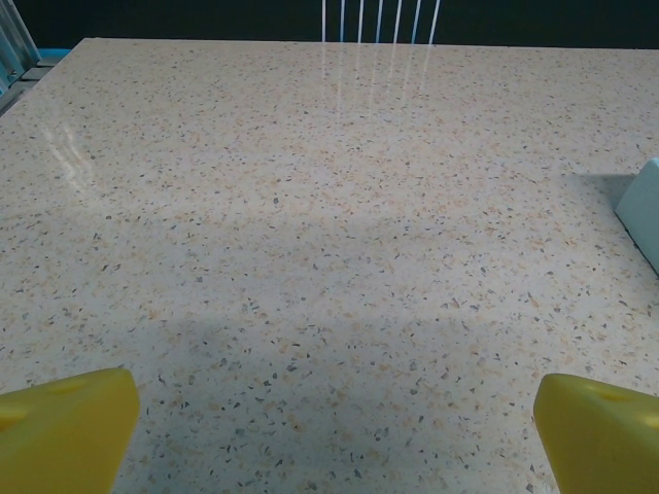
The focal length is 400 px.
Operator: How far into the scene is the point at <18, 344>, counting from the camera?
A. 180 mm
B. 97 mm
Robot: A.
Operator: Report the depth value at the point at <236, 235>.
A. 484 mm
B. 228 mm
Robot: B.
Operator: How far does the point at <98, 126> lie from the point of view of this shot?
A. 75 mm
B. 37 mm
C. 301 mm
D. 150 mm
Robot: C.
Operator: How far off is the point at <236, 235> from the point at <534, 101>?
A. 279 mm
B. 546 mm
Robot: A.
